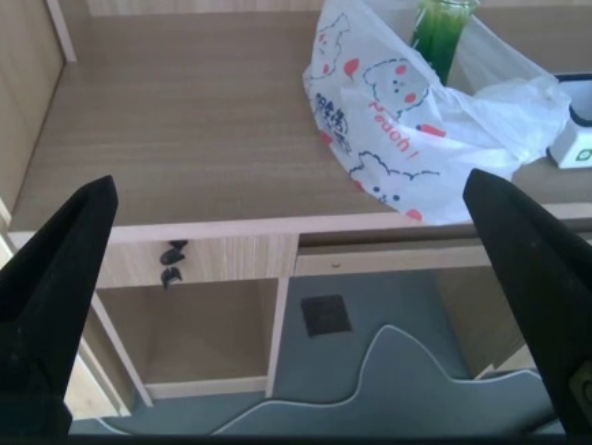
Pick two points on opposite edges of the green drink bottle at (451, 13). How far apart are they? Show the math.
Real size ≈ 5.7 cm
Endpoints: (422, 1), (469, 21)
Size in the image = √((469 − 422)² + (21 − 1)²) = 51 px
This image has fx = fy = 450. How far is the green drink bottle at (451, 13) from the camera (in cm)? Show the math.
Distance = focal length × real size ÷ size in the image = 450 × 5.7 ÷ 51 = 50.3 cm
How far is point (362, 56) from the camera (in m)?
0.47
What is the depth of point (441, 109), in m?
0.41
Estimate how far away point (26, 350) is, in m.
0.08
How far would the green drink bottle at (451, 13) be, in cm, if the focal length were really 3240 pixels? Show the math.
Distance = focal length × real size ÷ size in the image = 3240 × 5.7 ÷ 51 = 362.1 cm
